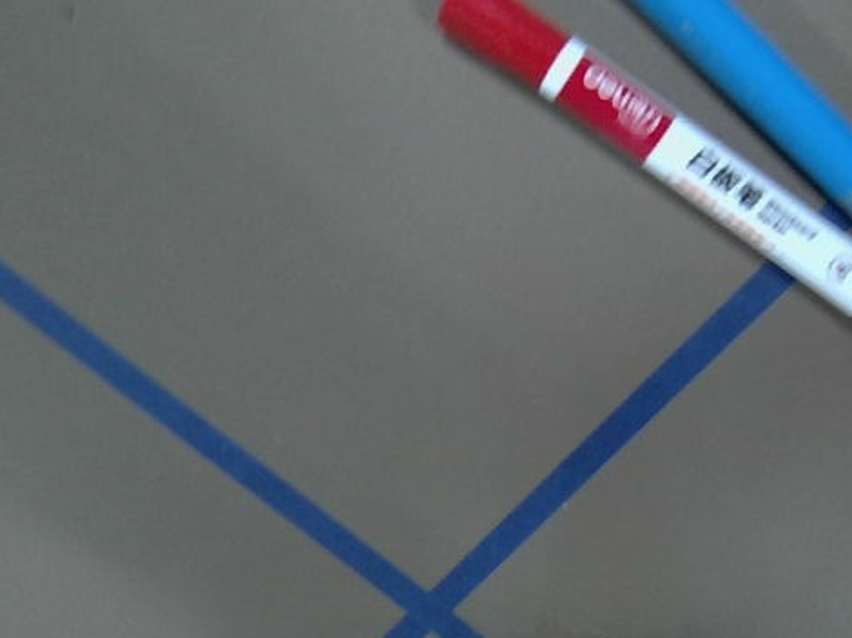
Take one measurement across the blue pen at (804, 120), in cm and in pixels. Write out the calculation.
Real size ≈ 1.6 cm
Endpoints: (780, 146), (825, 99)
Size in pixels = √((825 - 780)² + (146 - 99)²) = 65 px
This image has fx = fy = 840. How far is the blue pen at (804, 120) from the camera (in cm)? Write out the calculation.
Distance = focal length · real size / size in pixels = 840 · 1.6 / 65 = 20.7 cm
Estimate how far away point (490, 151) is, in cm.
22.7
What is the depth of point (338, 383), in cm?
24.8
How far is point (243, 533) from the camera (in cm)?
26.3
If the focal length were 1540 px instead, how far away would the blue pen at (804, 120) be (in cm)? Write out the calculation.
Distance = focal length · real size / size in pixels = 1540 · 1.6 / 65 = 37.9 cm
